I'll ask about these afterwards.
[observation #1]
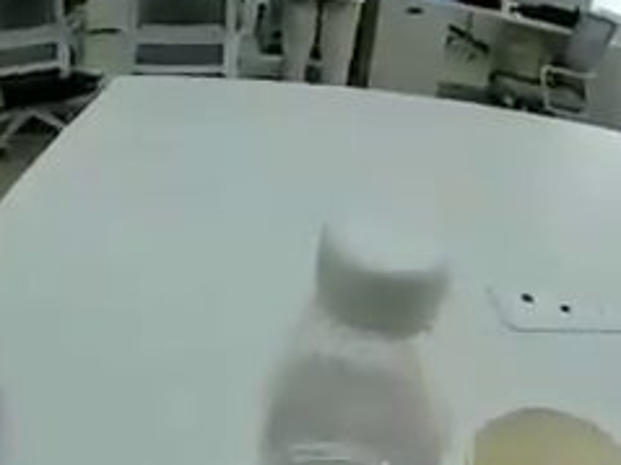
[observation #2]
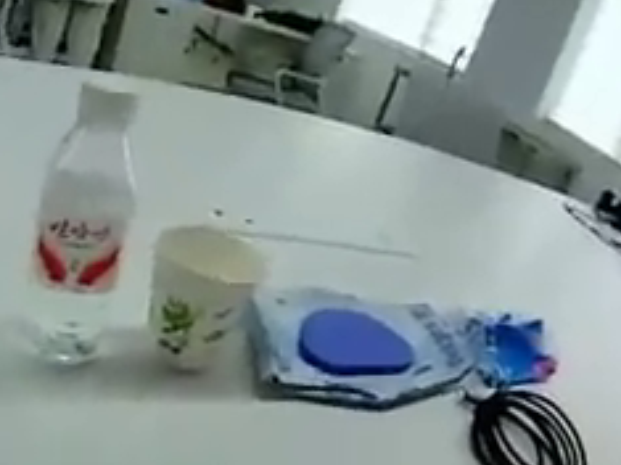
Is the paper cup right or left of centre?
left
